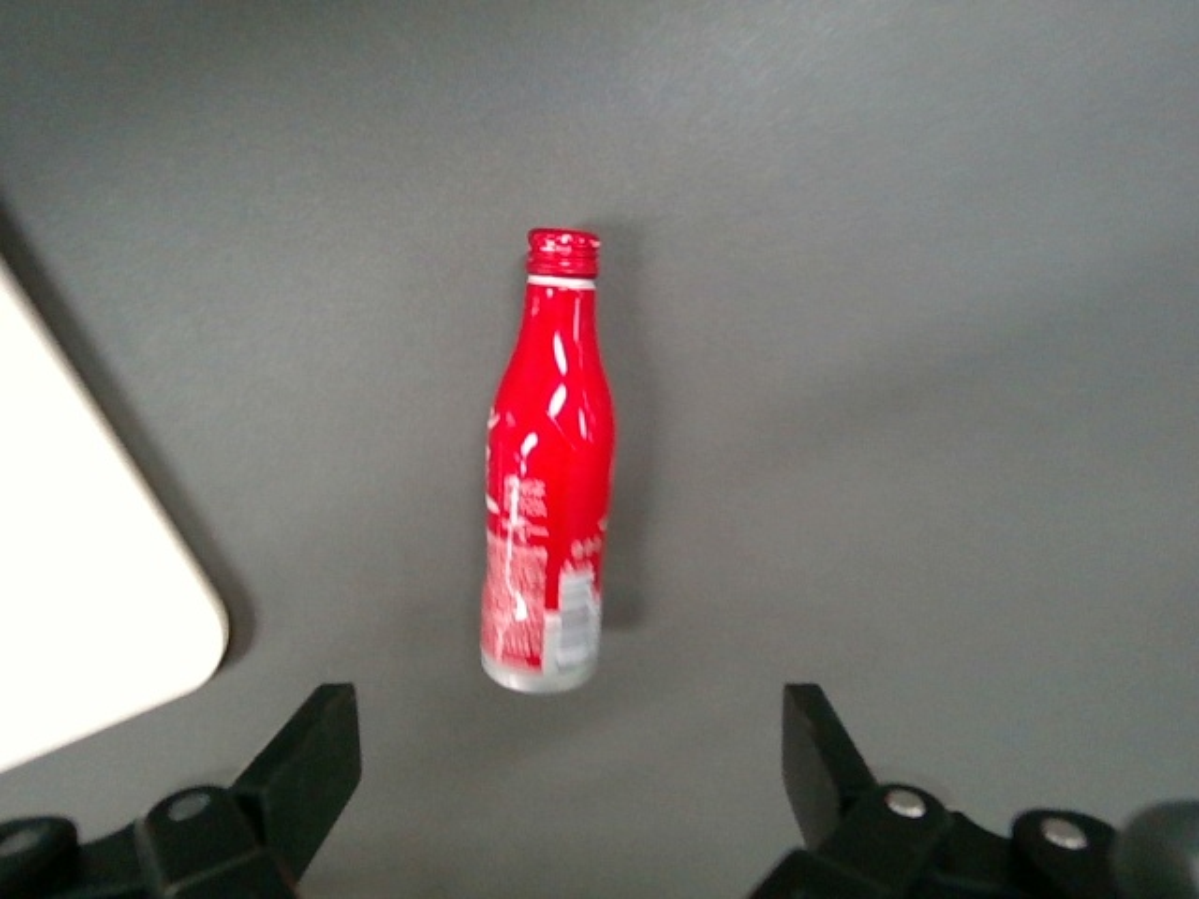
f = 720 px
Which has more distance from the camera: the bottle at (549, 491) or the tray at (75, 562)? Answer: the tray
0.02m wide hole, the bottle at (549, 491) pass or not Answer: no
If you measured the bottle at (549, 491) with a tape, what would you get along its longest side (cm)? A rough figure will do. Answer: about 18cm
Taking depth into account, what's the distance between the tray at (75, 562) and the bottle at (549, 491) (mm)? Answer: about 235mm
